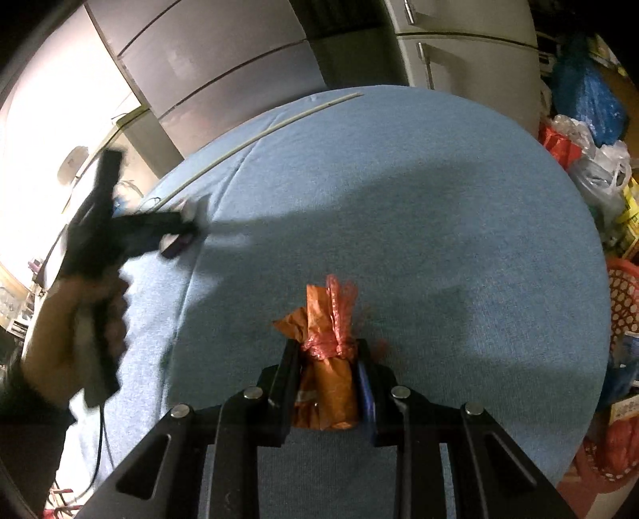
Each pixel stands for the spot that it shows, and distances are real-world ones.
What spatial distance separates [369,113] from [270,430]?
1.317ft

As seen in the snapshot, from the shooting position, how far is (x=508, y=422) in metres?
0.079

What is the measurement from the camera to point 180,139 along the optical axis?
64.7 cm

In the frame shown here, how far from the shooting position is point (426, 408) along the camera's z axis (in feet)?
0.218

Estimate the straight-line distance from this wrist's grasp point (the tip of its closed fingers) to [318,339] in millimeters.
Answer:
27

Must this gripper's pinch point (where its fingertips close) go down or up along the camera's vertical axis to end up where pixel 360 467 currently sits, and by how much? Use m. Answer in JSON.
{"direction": "down", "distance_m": 0.054}

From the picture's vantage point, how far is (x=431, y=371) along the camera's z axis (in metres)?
0.110

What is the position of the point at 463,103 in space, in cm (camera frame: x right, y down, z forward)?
(22.1, -28.0, 26.4)

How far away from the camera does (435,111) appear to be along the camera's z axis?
0.263 meters

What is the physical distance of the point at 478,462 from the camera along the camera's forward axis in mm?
42

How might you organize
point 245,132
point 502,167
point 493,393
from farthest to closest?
1. point 245,132
2. point 502,167
3. point 493,393

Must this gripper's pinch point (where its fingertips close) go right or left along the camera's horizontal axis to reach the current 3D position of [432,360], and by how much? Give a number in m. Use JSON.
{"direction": "right", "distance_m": 0.055}

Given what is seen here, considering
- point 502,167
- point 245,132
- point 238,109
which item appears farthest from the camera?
point 238,109

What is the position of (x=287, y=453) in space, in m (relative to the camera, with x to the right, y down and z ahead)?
(-0.019, 0.093, 0.108)

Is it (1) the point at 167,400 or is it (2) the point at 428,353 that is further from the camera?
(1) the point at 167,400

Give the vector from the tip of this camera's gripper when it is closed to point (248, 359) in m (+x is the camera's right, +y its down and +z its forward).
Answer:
(-0.049, 0.014, 0.019)

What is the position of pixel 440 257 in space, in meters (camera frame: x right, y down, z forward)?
(0.074, -0.015, 0.143)

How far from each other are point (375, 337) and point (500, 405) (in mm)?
80

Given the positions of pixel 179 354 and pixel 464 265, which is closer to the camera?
pixel 464 265

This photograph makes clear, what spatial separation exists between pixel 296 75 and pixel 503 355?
0.748 metres

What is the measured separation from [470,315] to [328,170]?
0.198 metres

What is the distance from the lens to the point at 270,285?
0.581 feet

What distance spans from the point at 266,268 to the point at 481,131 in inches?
11.35

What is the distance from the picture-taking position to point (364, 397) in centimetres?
7.9

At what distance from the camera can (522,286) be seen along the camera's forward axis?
112mm

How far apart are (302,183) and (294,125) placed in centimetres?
22.1

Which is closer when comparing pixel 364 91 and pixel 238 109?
pixel 364 91
